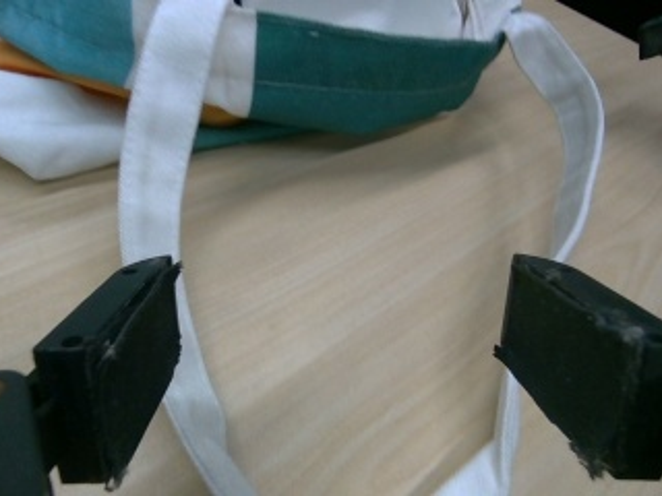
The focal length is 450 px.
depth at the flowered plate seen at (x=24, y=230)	Not in frame
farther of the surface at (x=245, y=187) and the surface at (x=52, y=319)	The surface at (x=245, y=187)
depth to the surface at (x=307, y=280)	0.188 meters
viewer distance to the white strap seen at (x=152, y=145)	0.154 meters
